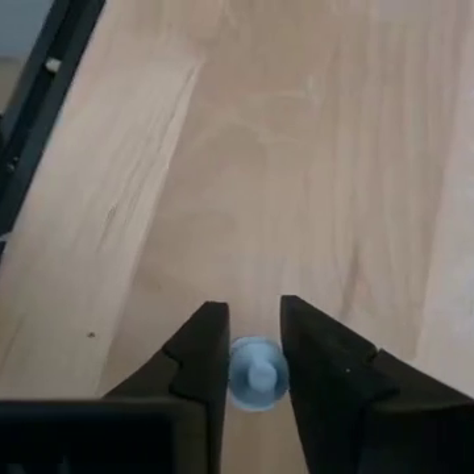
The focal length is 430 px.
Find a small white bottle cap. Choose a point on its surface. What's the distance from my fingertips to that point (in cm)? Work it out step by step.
Where the fingertips would meet: pixel (253, 312), depth ≈ 10.9 cm
Small white bottle cap: pixel (253, 375), depth ≈ 9.5 cm
Forward = object depth − fingertip depth = 9.5 − 10.9 = -1.4 cm
Right of the fingertips ≈ -0.1 cm
Down from the fingertips ≈ 1.2 cm
Distance = √(forward² + right² + down²) = √((-1.4)² + (-0.1)² + 1.2²) = 1.8 cm
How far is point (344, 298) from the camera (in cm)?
13.7
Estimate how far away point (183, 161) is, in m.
0.148
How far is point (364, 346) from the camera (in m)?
0.077
